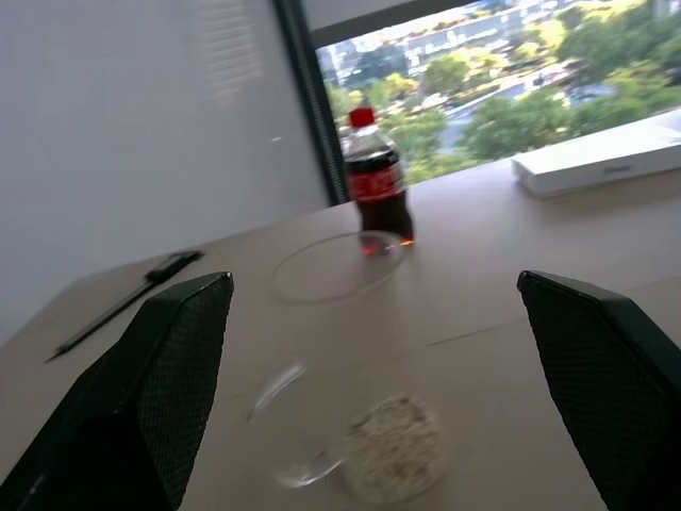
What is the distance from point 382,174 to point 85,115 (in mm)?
670

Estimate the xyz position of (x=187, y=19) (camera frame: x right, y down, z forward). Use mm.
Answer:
(-293, -441, 795)

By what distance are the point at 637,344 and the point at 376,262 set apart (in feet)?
1.184

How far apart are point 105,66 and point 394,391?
841 millimetres

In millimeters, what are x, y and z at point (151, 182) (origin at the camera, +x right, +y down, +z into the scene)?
(-369, -137, 814)

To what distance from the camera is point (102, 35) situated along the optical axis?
783 millimetres

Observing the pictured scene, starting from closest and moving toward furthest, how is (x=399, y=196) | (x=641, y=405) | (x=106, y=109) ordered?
1. (x=641, y=405)
2. (x=399, y=196)
3. (x=106, y=109)

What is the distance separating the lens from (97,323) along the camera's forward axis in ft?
1.565

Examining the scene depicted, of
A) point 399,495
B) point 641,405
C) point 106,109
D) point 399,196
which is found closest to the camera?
point 641,405

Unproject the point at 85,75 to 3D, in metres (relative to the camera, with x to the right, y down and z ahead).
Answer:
(-0.485, -0.336, 0.791)

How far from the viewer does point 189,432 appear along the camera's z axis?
0.238 ft

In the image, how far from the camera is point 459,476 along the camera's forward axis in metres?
0.195

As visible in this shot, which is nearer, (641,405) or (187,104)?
(641,405)

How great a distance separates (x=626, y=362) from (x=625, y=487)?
20mm

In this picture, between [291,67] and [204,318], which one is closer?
[204,318]

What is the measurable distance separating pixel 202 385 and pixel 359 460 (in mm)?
163

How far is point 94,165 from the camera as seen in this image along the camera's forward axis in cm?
80.5

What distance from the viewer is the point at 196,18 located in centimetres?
79.5

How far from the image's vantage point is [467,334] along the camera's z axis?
0.286 m

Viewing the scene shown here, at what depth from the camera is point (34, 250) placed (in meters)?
0.806

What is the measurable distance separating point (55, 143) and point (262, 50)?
0.429 metres

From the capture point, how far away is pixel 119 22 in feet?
2.568

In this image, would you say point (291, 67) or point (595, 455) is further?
point (291, 67)
